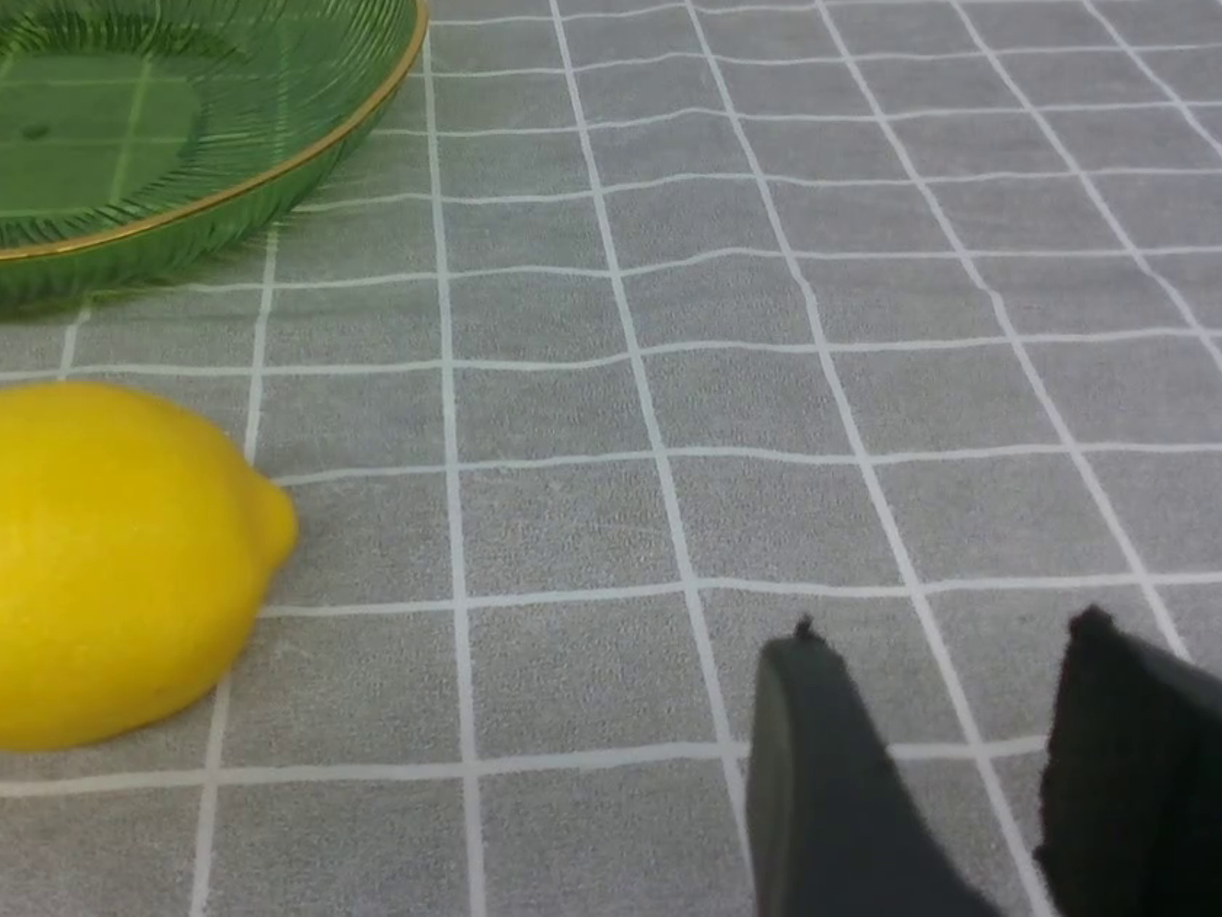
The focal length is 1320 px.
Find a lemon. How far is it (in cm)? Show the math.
Pixel: (29, 558)
Endpoints: (33, 386), (33, 750)
Size in the image = 750 - 386 = 364 px
Physical size ~ 6.4 cm
Distance = focal length * physical size / size in the image = 1320 * 6.4 / 364 = 23.2 cm
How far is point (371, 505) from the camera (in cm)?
29.3
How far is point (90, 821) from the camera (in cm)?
23.7
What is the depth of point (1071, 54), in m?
0.436
